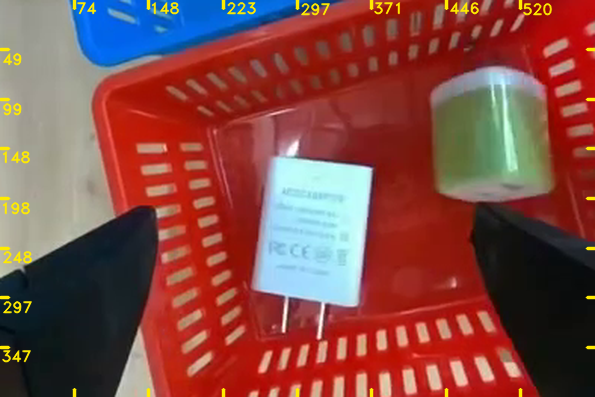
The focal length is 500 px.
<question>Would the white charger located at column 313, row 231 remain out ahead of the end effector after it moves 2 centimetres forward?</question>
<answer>yes</answer>
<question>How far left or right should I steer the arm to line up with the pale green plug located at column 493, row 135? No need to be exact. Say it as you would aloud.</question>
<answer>five centimetres right</answer>
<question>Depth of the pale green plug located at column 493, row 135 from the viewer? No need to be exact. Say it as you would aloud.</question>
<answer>fifteen centimetres</answer>
